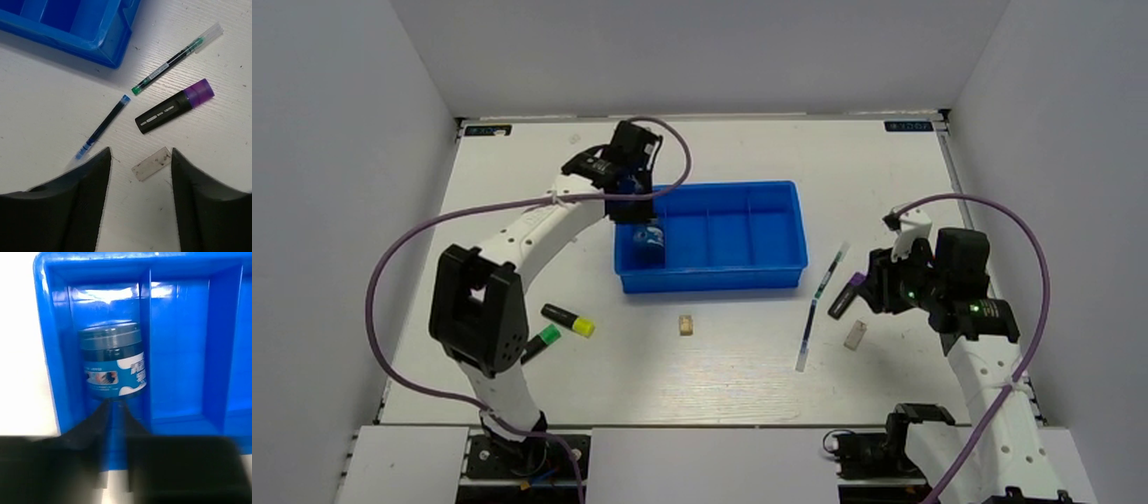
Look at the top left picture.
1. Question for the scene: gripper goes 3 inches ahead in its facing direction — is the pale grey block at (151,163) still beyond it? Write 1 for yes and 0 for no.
0
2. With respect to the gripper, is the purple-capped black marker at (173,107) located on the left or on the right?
Pretty sure it's right.
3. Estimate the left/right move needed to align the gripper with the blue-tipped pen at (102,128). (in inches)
About 2.3 inches left, I think.
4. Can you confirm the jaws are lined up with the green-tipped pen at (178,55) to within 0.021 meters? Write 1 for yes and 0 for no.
0
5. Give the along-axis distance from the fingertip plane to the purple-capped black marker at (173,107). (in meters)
Something like 0.104 meters.
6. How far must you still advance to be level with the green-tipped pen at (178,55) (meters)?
0.162 meters forward.
